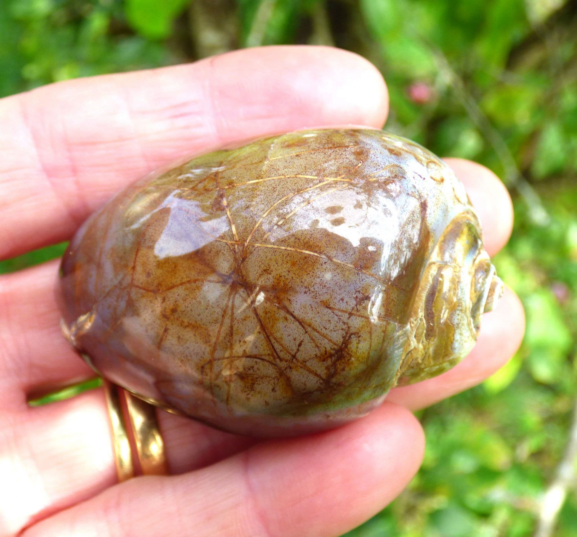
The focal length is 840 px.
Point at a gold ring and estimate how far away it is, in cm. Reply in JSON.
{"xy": [135, 434], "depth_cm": 12.6}
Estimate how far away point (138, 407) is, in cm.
12.6
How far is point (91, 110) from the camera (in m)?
0.129
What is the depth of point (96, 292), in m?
0.109
